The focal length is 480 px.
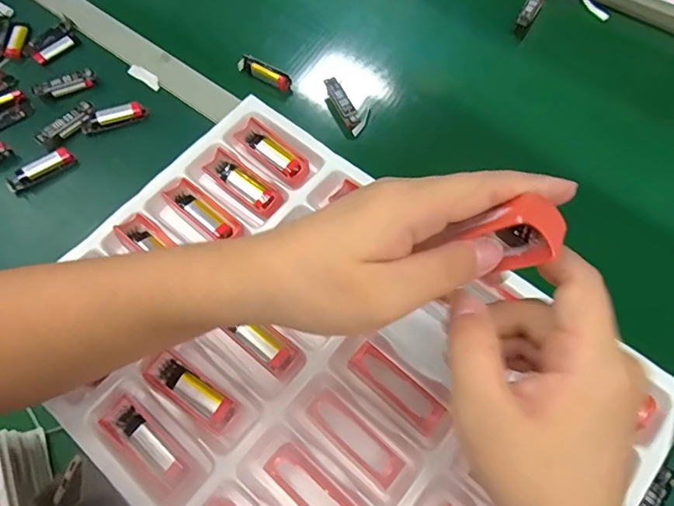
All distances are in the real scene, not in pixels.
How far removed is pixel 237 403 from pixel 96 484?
0.857 ft

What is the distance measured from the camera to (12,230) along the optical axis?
52.0 cm

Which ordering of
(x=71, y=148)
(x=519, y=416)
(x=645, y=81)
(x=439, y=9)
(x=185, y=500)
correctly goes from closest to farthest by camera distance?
(x=519, y=416) < (x=185, y=500) < (x=71, y=148) < (x=645, y=81) < (x=439, y=9)

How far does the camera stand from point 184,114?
1.885 ft

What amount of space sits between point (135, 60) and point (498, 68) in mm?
800

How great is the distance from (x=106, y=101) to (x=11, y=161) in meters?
0.121

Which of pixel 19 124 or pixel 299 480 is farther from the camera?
pixel 19 124

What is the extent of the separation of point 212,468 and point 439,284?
0.231m

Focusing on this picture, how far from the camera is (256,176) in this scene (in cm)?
44.8

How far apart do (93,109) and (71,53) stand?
106 millimetres

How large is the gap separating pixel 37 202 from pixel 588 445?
55.2cm

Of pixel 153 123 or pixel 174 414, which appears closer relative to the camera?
pixel 174 414

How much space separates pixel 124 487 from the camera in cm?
33.8

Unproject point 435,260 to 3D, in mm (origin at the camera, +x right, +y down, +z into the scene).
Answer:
(45, 3, 219)

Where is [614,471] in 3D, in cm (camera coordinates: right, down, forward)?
(12.0, 9.4, 20.6)

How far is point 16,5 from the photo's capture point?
63.3cm

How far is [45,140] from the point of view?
51.4 cm

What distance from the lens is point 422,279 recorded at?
0.218 metres

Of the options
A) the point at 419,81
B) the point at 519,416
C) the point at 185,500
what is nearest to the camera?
the point at 519,416

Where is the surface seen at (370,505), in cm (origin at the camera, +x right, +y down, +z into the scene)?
(2.3, 17.4, 33.1)

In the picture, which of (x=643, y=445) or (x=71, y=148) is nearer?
(x=643, y=445)

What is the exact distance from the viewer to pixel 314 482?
0.335 metres

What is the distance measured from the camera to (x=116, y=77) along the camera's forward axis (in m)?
0.571
